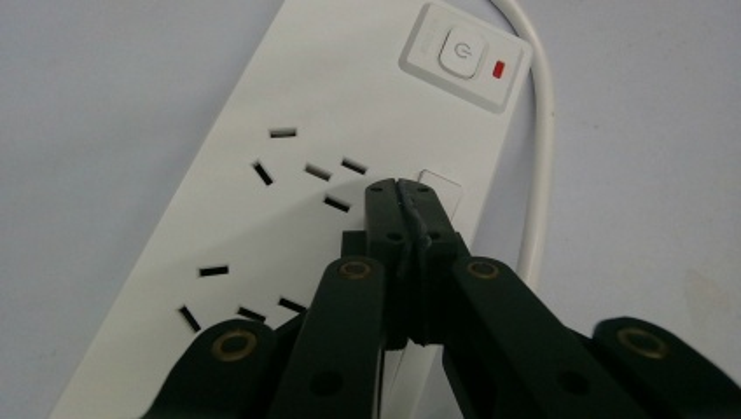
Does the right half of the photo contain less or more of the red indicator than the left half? more
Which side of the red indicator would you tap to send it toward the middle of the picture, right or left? right
